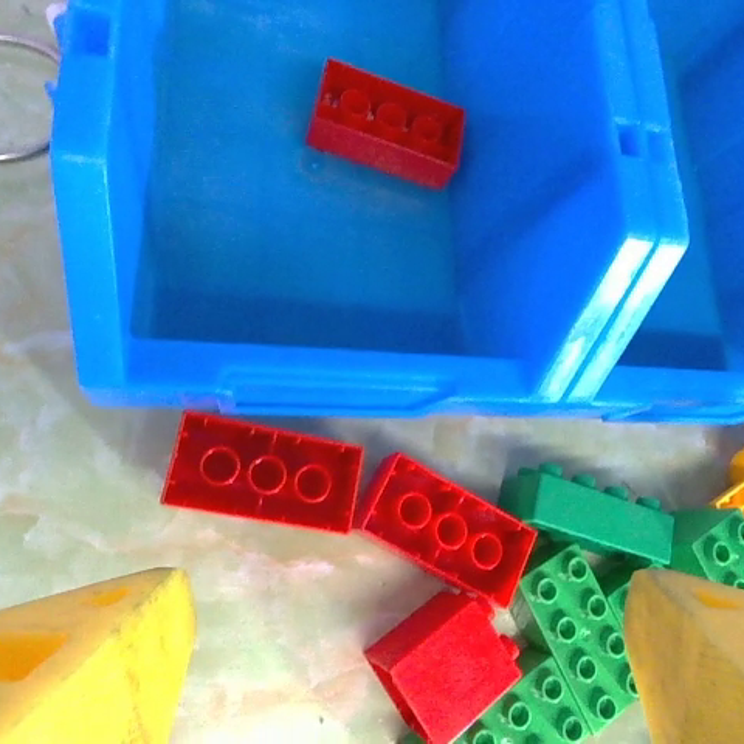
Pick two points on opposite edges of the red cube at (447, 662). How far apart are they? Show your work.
Actual size ≈ 4.0 cm
Edges: (411, 616), (484, 709)
Size in the image = √((484 − 411)² + (709 − 616)²) = 118 px
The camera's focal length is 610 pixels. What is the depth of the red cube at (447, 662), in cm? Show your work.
Distance = focal length × actual size ÷ size in the image = 610 × 4.0 ÷ 118 = 20.7 cm
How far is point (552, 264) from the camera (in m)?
0.201
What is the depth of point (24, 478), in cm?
20.3
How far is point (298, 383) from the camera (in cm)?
18.9
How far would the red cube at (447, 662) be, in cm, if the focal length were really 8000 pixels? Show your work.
Distance = focal length × actual size ÷ size in the image = 8000 × 4.0 ÷ 118 = 271.2 cm
